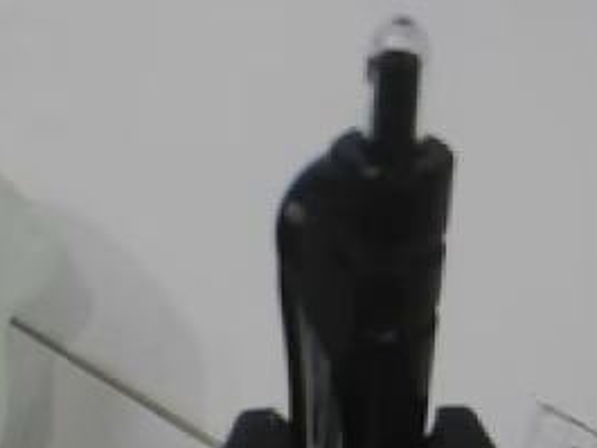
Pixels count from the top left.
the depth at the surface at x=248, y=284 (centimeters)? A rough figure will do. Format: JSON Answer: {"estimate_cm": 39}
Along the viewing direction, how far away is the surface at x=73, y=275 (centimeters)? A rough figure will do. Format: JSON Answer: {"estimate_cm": 39}
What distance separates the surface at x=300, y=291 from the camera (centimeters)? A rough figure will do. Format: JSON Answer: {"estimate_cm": 10}
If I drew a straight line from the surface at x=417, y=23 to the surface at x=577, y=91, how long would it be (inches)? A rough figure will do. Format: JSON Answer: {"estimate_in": 3}
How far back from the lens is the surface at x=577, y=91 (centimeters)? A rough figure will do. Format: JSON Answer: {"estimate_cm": 51}
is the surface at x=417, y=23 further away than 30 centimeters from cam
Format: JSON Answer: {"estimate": true}
